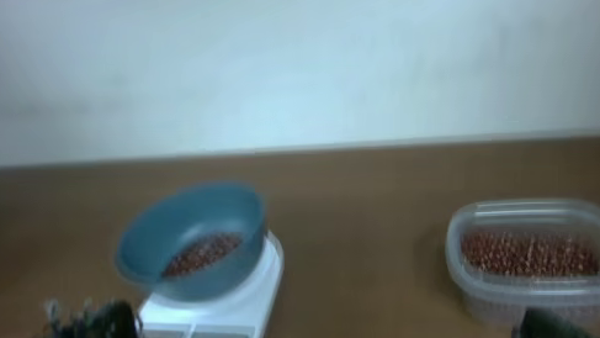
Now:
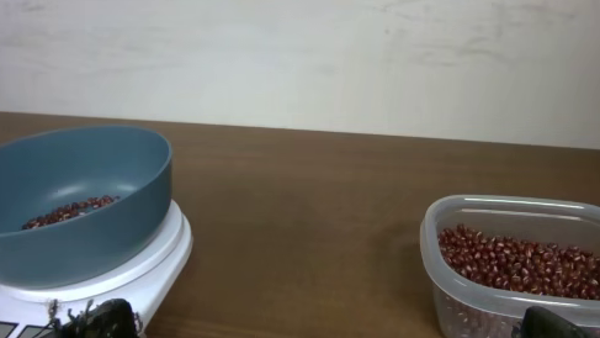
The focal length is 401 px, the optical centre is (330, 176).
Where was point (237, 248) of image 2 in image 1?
[312, 260]
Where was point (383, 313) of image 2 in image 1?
[426, 301]
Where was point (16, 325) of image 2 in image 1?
[183, 331]
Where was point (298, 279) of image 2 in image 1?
[361, 280]
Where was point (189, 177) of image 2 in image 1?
[263, 202]
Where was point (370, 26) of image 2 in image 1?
[392, 57]
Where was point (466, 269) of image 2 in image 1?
[481, 266]
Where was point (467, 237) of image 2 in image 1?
[482, 241]
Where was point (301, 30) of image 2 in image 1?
[334, 67]
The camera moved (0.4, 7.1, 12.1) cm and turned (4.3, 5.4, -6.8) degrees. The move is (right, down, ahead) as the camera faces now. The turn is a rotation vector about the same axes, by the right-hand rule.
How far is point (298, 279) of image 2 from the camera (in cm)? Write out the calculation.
Match in image 1: (361, 280)
Lens distortion: small
Without the rotation = (361, 280) rotated by (-4.3, -5.4, 6.8) degrees = (309, 313)
Disparity in y = 313 - 279 = 34 px
Pixels from centre = 313 - 176 = 137 px
Depth = (focal length * move down - pixels from centre * move ahead) / disparity = (401 * 7.1 - 137 * 12.1) / 34 = (2847.1 - 1657.7) / 34 = 1189.4 / 34 = 35.0 cm
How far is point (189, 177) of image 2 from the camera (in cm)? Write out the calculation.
Match in image 1: (263, 202)
Lens distortion: small
Without the rotation = (263, 202) rotated by (-4.3, -5.4, 6.8) degrees = (218, 223)
Disparity in y = 223 - 177 = 46 px
Pixels from centre = 223 - 176 = 47 px
Depth = (focal length * move down - pixels from centre * move ahead) / disparity = (401 * 7.1 - 47 * 12.1) / 46 = (2847.1 - 568.7) / 46 = 2278.4 / 46 = 49.5 cm
